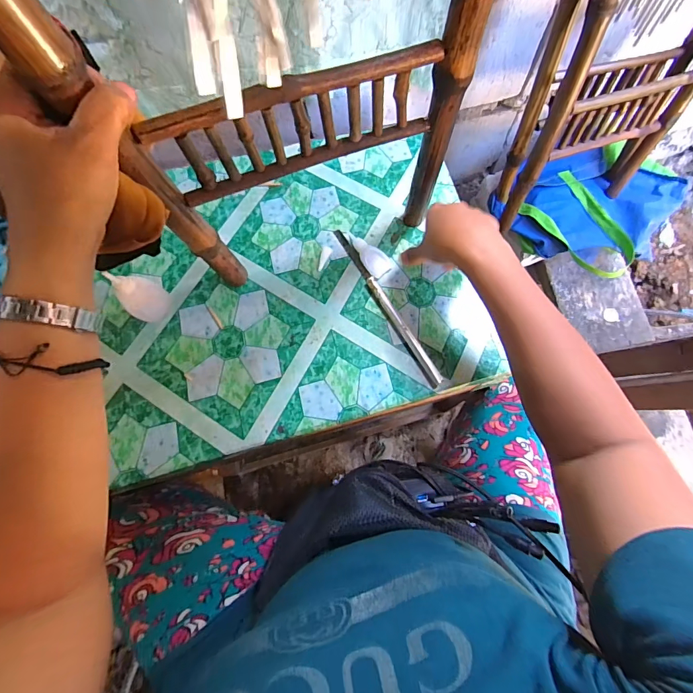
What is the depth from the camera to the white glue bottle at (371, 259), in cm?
51.6
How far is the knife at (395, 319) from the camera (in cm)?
49.5
